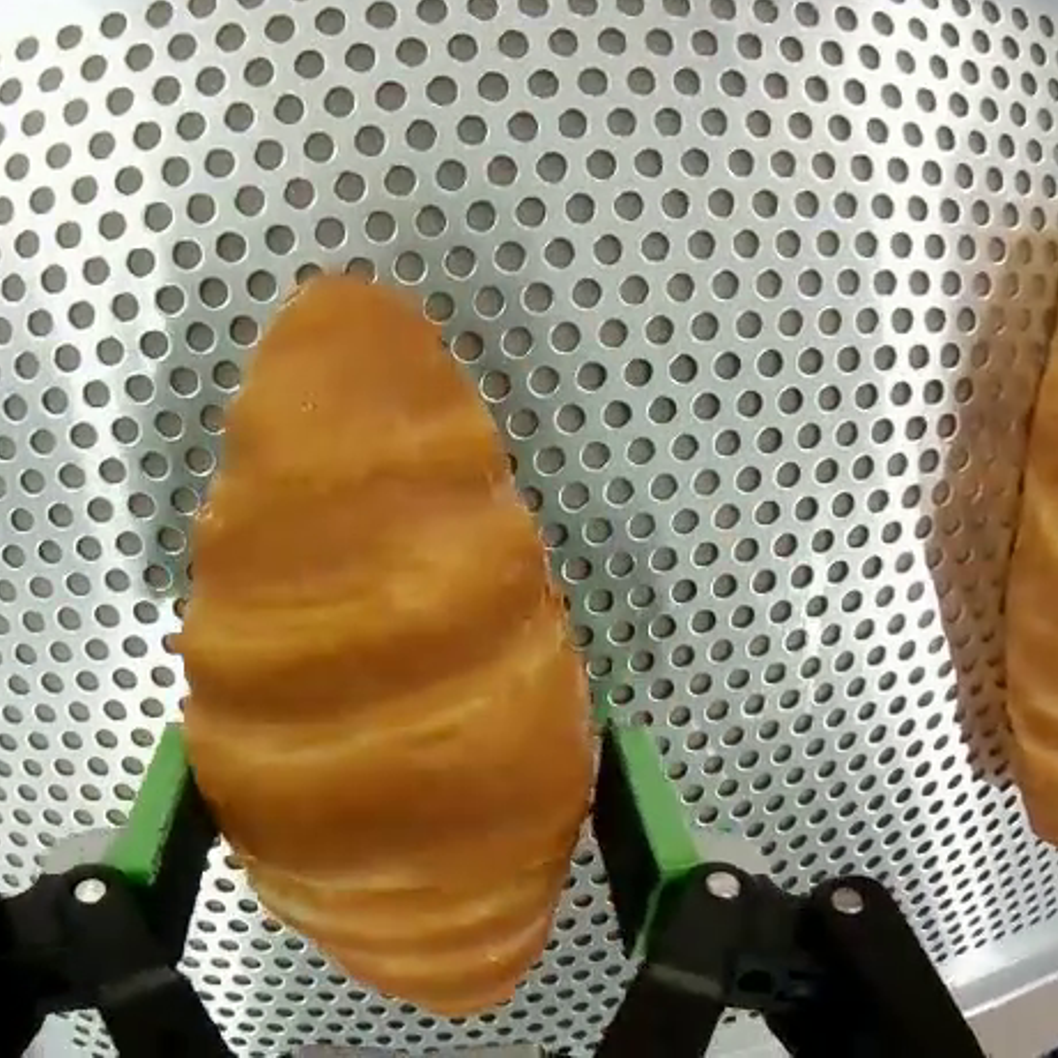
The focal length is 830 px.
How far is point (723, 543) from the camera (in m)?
0.15
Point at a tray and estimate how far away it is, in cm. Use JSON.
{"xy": [704, 228], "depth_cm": 12.8}
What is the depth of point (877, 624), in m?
0.15
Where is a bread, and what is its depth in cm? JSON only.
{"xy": [380, 647], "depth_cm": 10.9}
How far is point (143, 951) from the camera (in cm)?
8.4
